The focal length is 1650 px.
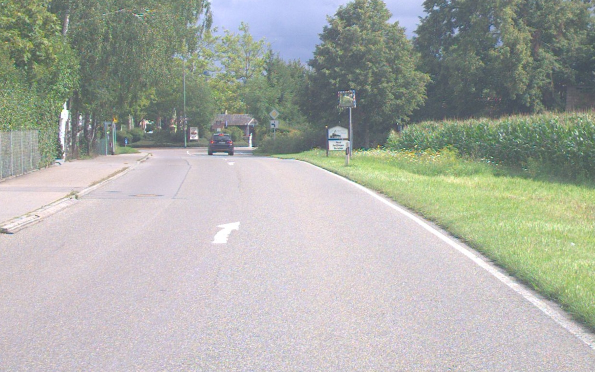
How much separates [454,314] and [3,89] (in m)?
28.2

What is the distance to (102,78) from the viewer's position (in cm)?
6875

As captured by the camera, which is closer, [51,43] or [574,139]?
[51,43]

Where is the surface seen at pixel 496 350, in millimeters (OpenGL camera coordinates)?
(1413, -1161, -11736)

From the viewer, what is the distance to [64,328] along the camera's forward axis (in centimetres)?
1288

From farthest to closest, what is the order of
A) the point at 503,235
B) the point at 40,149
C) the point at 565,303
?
the point at 40,149 > the point at 503,235 > the point at 565,303

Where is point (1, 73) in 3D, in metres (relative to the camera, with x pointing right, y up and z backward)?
(-7.26, 2.75, -40.76)

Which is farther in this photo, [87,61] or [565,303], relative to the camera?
[87,61]

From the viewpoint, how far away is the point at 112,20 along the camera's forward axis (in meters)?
65.5

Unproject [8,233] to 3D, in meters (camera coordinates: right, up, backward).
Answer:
(-4.10, -0.67, -23.66)

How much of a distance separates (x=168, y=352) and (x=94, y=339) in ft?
3.29

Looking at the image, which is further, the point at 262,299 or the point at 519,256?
the point at 519,256

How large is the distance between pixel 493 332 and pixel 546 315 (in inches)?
55.9

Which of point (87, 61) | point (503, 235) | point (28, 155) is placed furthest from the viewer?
point (87, 61)

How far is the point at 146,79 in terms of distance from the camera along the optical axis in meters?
79.0

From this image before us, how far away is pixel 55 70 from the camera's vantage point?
50.5 meters

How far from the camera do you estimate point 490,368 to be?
1077cm

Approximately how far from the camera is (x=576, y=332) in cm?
1273

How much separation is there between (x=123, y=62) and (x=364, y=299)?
55494 mm

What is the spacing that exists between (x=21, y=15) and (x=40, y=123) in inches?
302

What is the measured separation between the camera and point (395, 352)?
451 inches

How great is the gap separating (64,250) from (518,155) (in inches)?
1643

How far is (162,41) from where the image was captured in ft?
222
